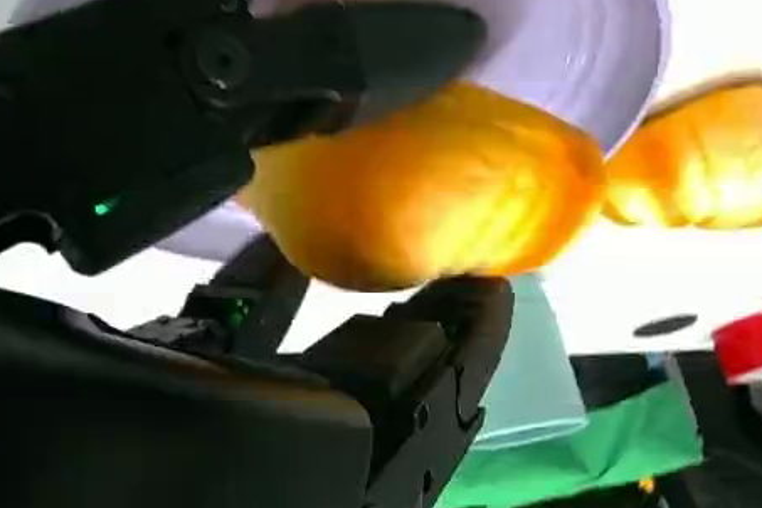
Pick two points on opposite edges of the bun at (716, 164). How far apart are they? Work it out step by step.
True size ≈ 6.1 cm
Edges: (716, 83), (716, 229)
Size in pixels = 229 - 83 = 146 px
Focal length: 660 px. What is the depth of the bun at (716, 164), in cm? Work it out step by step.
Distance = focal length · true size / size in pixels = 660 · 6.1 / 146 = 27.6 cm
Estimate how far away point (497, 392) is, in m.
0.379
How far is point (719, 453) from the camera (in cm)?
119.2
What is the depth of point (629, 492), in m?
3.882
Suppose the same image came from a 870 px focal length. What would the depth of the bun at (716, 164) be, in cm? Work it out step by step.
Distance = focal length · true size / size in pixels = 870 · 6.1 / 146 = 36.3 cm
